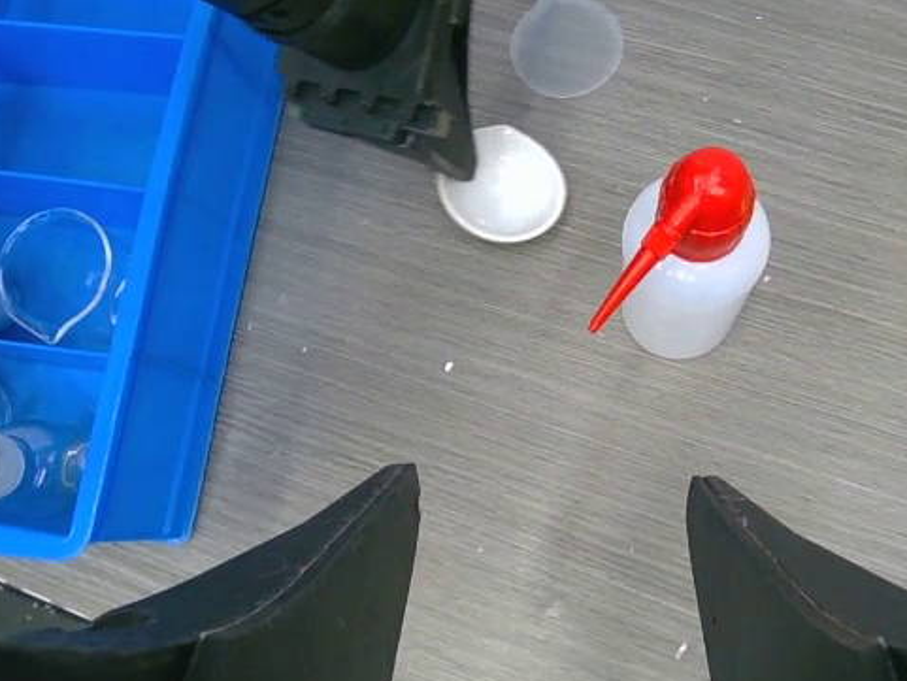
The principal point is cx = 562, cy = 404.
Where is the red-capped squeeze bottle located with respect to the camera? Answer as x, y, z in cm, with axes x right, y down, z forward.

[4.6, -6.0, 25.1]

